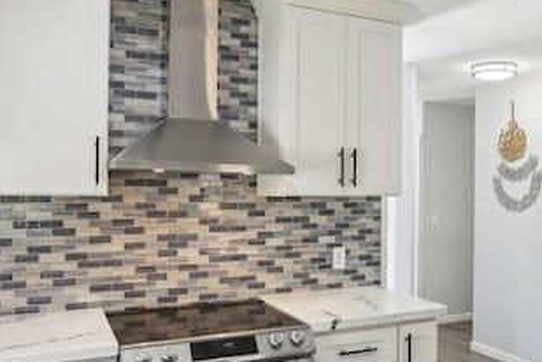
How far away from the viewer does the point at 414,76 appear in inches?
170

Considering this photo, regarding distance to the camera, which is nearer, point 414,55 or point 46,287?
point 46,287

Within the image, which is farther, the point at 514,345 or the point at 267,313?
the point at 514,345

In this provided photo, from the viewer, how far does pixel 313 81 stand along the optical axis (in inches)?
108

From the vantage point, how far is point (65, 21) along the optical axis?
2.38 meters

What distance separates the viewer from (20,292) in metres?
2.54

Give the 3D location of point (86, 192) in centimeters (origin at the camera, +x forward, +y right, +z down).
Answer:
(239, -72, 5)

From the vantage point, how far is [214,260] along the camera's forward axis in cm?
285

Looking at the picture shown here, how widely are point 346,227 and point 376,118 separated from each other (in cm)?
66

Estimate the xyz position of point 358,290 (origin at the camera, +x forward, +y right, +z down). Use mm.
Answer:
(3049, 488, 603)

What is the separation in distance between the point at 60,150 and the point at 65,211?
0.36 metres

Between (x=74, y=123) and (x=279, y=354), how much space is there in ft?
4.01

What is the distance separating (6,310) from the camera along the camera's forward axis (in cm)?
251

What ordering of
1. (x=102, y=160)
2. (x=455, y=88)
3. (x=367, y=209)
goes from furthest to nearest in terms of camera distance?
(x=455, y=88), (x=367, y=209), (x=102, y=160)

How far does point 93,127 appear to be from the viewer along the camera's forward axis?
94.8 inches

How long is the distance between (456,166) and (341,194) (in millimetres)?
3561

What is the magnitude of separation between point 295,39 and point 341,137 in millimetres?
518

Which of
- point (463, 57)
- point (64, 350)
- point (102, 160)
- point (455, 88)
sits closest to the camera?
point (64, 350)

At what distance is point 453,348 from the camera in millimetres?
4976

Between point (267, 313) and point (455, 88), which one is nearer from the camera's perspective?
point (267, 313)

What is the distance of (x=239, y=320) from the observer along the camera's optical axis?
2477mm

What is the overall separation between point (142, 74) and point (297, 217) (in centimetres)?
104

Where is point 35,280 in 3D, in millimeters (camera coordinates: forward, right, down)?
(2560, -985, 426)
